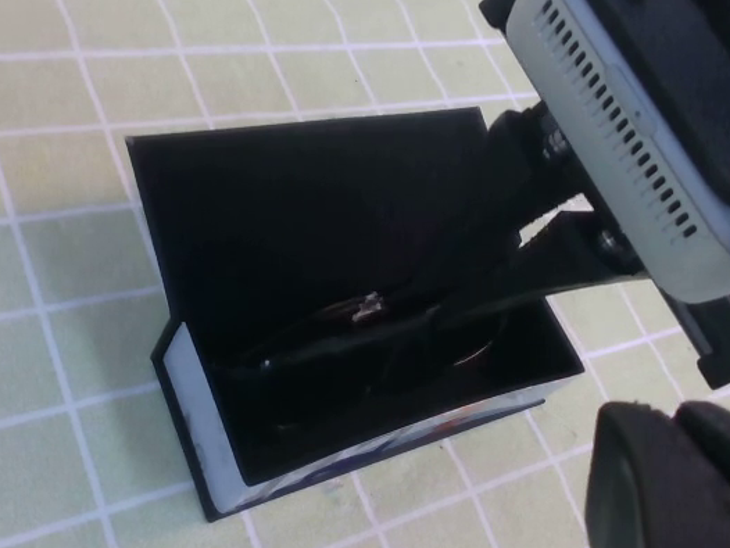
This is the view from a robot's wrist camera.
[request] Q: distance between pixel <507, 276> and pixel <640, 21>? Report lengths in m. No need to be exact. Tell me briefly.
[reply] Best guess: 0.10 m.
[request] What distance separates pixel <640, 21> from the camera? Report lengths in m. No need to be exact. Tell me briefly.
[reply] Roughly 0.17 m.
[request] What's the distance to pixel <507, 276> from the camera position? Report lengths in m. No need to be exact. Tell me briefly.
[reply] It's 0.25 m away.
